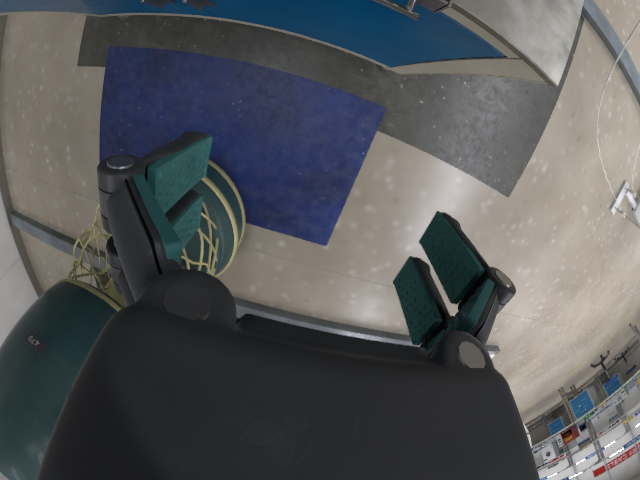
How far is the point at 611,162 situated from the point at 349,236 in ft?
5.459

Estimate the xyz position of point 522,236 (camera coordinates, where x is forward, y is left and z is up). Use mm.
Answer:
(1129, -1067, 18)

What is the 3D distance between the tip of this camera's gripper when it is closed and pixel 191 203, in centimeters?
5.9

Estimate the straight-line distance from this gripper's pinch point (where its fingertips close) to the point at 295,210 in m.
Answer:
0.945

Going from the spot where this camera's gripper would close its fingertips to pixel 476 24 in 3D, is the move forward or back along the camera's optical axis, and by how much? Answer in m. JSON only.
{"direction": "forward", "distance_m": 0.029}

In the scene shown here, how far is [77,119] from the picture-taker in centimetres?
77.9

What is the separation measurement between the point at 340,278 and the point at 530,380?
3239 mm

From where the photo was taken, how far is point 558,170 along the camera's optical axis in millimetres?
913

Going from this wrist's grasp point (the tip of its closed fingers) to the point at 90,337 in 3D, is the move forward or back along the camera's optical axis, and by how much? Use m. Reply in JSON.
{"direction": "forward", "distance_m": 0.232}

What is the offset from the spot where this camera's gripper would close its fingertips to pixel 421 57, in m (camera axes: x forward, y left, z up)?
(0.250, -0.185, 0.317)

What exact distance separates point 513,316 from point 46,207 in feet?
10.443

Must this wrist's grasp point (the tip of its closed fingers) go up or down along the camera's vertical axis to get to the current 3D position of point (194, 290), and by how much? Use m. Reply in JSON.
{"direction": "down", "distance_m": 0.019}

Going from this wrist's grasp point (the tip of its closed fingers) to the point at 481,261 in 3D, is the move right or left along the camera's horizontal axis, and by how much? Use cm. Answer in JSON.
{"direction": "right", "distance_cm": 6.8}

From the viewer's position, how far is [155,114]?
81.9cm

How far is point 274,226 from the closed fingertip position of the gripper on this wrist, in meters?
0.994

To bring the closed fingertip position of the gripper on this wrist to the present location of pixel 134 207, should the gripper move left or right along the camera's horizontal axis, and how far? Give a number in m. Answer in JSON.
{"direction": "left", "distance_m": 0.041}

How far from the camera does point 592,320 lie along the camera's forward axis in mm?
1718

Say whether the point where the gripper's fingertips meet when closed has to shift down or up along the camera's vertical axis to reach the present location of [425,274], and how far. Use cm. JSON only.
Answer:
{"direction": "down", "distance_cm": 2.9}

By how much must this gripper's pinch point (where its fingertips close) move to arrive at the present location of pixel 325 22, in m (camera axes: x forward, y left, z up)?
(0.251, -0.012, 0.390)

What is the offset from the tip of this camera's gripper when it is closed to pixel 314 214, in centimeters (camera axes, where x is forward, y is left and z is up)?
(94.4, 2.0, 9.2)
